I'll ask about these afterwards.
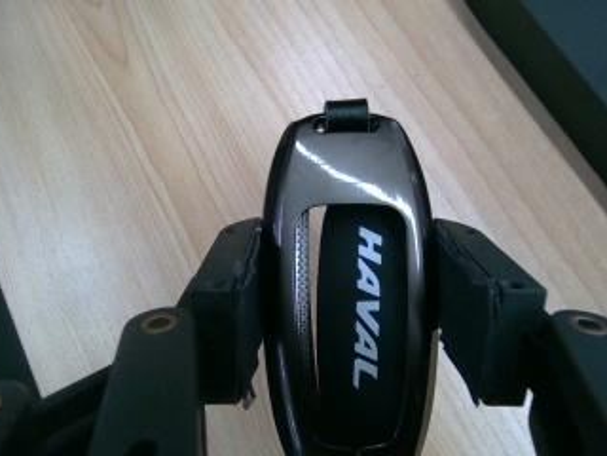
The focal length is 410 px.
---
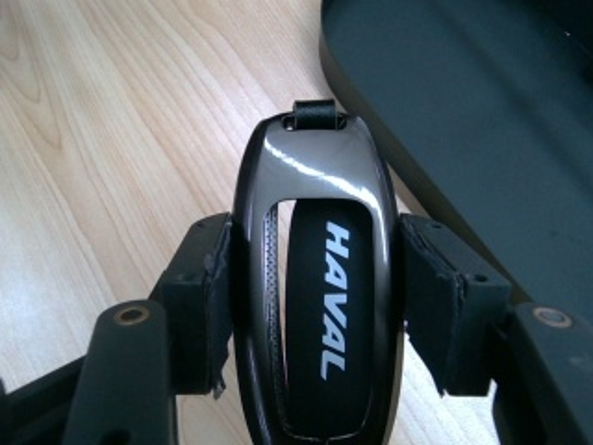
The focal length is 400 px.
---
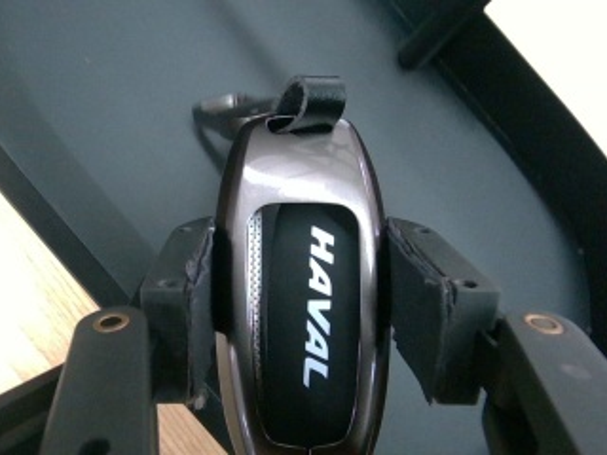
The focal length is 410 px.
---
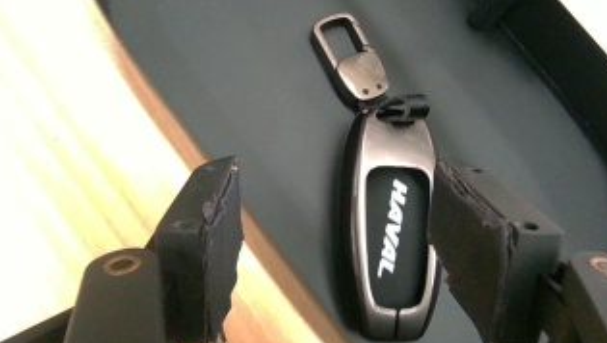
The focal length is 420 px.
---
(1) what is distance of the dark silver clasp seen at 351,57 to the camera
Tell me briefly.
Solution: Looks like 183 mm.
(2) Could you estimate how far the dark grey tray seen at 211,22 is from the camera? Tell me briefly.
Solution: Estimated at 181 mm.
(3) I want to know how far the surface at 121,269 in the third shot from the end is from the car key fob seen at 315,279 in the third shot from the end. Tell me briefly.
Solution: Close to 179 mm.
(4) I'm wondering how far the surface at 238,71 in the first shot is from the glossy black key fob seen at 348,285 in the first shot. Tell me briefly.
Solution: Around 159 mm.
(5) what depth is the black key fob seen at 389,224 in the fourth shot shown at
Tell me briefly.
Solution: 159 mm.
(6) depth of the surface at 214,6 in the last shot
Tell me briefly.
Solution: About 182 mm.
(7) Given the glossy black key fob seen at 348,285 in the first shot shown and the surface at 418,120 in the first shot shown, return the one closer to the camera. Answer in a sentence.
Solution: The glossy black key fob seen at 348,285 in the first shot shown is closer to the camera.
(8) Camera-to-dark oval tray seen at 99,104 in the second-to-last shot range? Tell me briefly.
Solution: 143 mm.
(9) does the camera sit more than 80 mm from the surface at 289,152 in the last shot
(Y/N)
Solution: Y.
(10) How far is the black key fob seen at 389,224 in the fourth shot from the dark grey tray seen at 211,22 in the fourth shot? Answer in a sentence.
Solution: That's roughly 114 mm.
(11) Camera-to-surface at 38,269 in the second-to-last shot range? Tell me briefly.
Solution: Estimated at 135 mm.
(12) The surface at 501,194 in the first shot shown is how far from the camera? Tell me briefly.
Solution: Around 185 mm.
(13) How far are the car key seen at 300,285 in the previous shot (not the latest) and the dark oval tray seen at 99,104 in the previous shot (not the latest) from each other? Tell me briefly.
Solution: About 110 mm apart.
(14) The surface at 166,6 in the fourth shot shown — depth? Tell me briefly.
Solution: Close to 179 mm.
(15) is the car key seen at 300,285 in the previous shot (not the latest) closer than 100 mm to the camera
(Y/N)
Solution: Y.
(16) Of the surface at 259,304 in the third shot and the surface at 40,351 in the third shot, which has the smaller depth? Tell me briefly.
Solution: Going with the surface at 259,304 in the third shot.
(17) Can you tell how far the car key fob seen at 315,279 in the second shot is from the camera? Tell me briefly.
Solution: Close to 82 mm.
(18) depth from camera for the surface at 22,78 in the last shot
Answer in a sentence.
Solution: I'd say 165 mm.
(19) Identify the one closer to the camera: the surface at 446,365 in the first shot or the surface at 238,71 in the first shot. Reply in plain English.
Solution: The surface at 446,365 in the first shot, by the look of it.
